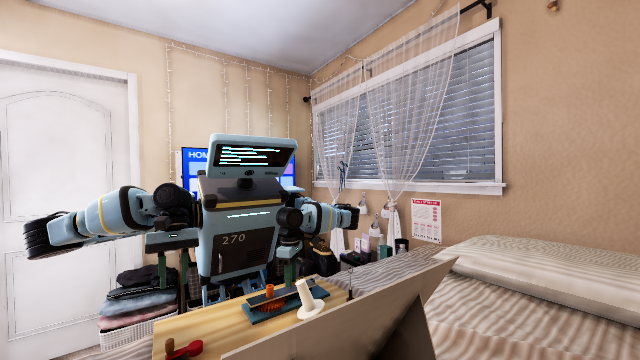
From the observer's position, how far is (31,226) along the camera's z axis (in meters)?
0.549

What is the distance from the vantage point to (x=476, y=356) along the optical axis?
0.524 metres

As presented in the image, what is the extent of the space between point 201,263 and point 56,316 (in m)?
1.626

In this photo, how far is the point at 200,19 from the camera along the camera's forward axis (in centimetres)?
171.5

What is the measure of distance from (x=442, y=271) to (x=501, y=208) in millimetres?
1052

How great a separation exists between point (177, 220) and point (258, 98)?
2046mm

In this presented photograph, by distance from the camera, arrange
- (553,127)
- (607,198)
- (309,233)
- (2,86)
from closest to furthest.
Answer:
(309,233) → (607,198) → (553,127) → (2,86)

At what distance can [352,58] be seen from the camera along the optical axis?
2.094 meters

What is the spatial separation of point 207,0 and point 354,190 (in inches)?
69.71

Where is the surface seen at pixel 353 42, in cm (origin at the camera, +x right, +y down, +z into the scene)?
(29.8, -122.2, 205.1)

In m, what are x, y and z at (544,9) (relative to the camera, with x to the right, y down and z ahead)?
(1.017, -0.772, 1.045)

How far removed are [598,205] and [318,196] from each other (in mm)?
2034

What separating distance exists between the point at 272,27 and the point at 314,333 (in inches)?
83.18

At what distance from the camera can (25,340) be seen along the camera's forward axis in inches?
61.24

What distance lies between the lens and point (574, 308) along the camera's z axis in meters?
0.684

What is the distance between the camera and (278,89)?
2495mm

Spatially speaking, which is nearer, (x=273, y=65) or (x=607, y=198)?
(x=607, y=198)

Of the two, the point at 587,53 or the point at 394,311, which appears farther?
the point at 587,53

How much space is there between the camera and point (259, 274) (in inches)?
50.10

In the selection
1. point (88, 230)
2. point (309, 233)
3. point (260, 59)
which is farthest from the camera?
point (260, 59)

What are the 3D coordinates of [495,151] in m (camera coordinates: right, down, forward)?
(0.915, -0.149, 1.203)

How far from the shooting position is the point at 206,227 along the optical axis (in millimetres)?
898

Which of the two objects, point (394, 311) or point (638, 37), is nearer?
point (394, 311)
